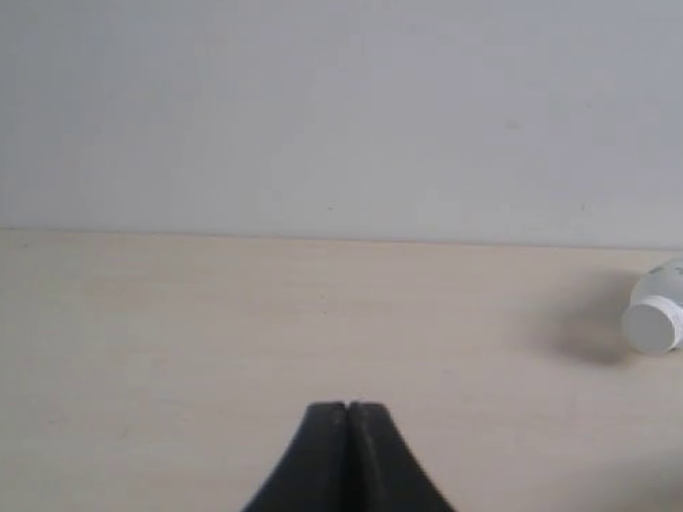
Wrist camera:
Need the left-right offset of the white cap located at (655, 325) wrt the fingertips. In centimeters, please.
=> 21.9cm to the right.
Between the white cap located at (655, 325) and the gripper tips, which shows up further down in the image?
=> The gripper tips.
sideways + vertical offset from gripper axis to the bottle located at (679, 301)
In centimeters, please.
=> 23.9cm to the right, 12.4cm down.
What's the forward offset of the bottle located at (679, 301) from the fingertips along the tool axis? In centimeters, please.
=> ~35.7cm.
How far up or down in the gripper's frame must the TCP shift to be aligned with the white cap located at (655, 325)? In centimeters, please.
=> 13.7cm down.
